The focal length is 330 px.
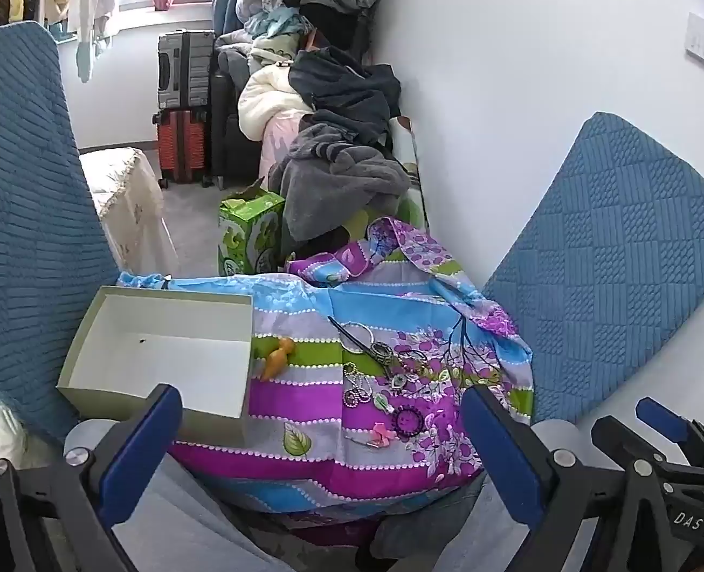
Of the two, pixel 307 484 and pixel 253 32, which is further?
pixel 253 32

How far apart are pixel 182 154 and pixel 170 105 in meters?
0.283

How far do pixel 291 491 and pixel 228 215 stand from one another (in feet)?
2.412

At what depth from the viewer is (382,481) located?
1.279ft

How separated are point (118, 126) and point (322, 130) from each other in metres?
1.812

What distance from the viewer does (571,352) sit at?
45.9 centimetres

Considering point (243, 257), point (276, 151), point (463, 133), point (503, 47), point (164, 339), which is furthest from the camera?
point (276, 151)

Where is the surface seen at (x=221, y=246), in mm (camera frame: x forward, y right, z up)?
(957, -399, 124)

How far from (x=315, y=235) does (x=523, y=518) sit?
856 mm

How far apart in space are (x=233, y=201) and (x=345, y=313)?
1.754 feet

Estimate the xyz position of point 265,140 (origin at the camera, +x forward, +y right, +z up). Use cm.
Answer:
(114.5, -31.9, 55.7)

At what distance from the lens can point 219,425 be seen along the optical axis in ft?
1.053

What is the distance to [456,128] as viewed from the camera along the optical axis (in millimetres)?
846

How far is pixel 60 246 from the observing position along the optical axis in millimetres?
320

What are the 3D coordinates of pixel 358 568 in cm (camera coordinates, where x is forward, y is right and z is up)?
(56.5, 3.4, -65.7)

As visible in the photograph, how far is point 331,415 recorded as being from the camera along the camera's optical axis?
425mm

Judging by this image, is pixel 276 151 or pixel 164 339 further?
pixel 276 151

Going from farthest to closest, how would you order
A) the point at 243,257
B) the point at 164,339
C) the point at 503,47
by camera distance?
the point at 243,257
the point at 503,47
the point at 164,339

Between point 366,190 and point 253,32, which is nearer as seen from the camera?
point 366,190

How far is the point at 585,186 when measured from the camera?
1.451ft

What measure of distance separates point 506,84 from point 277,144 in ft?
2.581

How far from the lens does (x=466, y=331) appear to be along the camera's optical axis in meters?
0.630

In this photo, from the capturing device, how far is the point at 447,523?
0.425m
